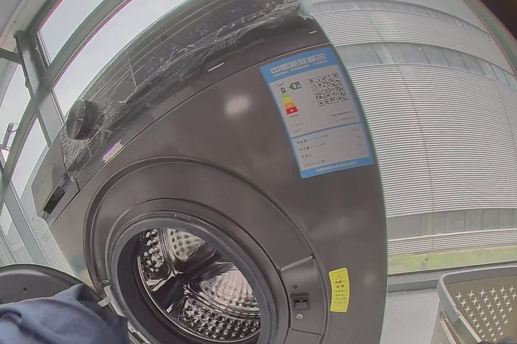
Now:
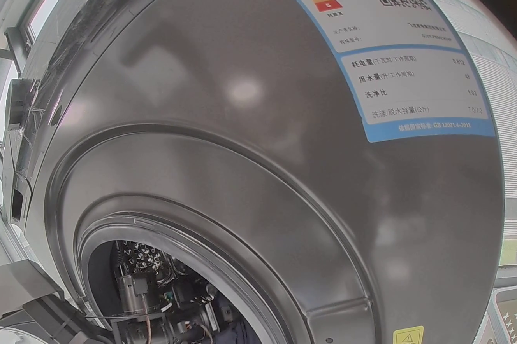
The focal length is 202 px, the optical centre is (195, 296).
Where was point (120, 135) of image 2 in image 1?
[172, 162]
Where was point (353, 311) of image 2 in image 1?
[305, 265]
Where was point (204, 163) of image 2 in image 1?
[223, 184]
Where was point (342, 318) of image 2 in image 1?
[299, 269]
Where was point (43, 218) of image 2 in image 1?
[82, 212]
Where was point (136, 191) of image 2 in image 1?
[176, 196]
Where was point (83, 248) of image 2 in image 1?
[120, 236]
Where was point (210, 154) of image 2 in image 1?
[227, 180]
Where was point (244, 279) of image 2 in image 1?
[242, 250]
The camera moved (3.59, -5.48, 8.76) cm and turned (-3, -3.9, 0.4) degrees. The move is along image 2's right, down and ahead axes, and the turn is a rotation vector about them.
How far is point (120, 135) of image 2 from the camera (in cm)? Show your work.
In image 1: (172, 162)
Lens distortion: too large to triangulate
Depth ≈ 10.6 cm
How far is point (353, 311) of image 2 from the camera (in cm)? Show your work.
In image 1: (305, 265)
Lens distortion: too large to triangulate
Depth ≈ 10.1 cm
